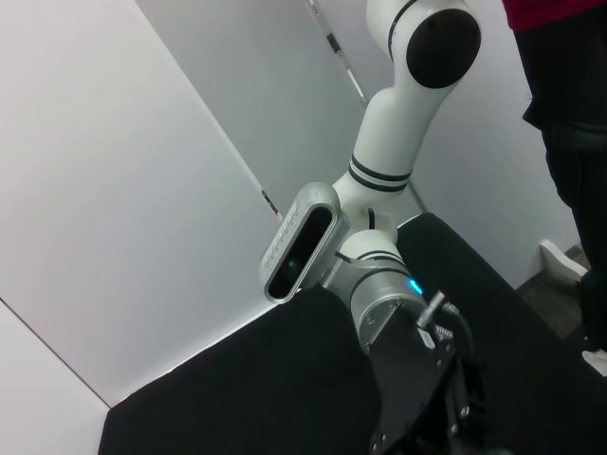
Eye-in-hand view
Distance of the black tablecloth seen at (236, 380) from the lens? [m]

0.788 m

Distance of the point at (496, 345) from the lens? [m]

0.599 m

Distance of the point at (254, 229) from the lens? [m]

0.833 m

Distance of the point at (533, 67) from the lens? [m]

0.918 m

